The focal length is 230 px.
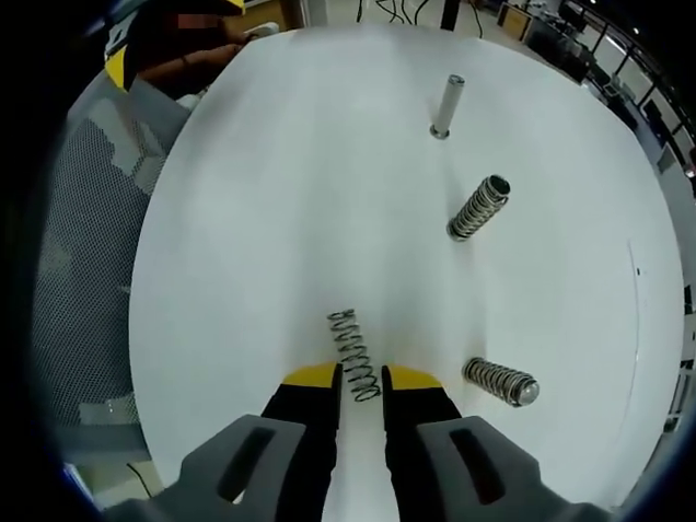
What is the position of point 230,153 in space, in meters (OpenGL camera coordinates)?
(-0.106, 0.096, -0.172)

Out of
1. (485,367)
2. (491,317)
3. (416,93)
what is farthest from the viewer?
(416,93)

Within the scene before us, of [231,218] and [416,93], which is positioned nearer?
[231,218]

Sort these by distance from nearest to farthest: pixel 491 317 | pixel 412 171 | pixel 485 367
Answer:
pixel 485 367, pixel 491 317, pixel 412 171

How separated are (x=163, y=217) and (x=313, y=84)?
0.200 m

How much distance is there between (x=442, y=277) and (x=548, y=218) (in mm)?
117

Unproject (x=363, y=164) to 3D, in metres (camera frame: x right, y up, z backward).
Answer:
(0.011, 0.069, -0.156)

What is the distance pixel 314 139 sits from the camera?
167 millimetres

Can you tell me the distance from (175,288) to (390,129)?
212mm

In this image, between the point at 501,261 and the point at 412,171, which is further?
the point at 412,171

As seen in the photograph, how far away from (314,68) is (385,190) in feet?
0.666

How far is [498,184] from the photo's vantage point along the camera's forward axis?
0.083 m

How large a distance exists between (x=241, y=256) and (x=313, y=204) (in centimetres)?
6.0

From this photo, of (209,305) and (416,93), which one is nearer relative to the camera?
(209,305)

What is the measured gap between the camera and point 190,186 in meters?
0.168

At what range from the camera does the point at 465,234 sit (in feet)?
0.418

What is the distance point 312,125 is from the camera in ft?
0.564

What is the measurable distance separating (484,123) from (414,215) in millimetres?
136

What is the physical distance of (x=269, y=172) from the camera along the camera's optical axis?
6.35 inches

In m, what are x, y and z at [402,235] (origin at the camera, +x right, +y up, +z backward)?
(0.033, 0.016, -0.140)

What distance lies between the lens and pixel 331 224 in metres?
0.145

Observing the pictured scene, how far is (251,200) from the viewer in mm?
156

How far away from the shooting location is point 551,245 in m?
0.129
